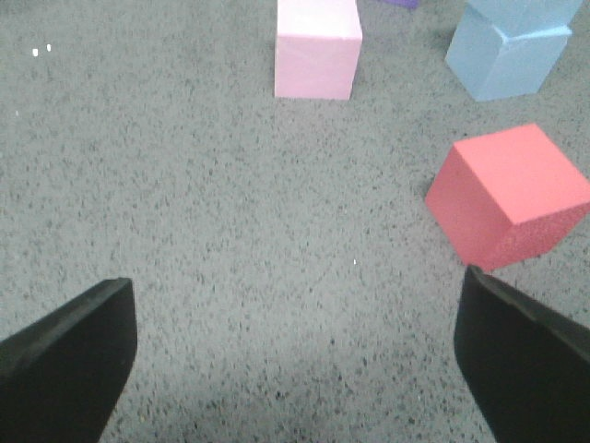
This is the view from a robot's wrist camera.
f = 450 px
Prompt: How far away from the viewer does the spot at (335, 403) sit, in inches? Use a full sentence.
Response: The camera sees the spot at (335, 403) at a depth of 9.2 in.

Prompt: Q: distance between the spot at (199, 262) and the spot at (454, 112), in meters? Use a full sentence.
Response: The straight-line distance between the spot at (199, 262) and the spot at (454, 112) is 0.241 m.

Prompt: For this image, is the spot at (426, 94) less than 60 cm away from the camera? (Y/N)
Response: Y

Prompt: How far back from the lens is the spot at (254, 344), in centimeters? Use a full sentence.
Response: The camera is separated from the spot at (254, 344) by 25.0 cm.

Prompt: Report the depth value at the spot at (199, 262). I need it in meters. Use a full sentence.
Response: The camera is separated from the spot at (199, 262) by 0.277 m.

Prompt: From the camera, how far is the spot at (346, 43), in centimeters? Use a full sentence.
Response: Looking through the camera, the spot at (346, 43) is about 33.0 cm away.

